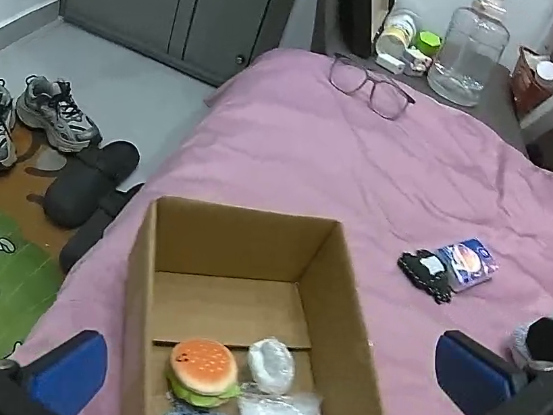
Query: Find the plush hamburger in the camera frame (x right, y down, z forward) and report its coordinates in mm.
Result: (-52, 111, 359)
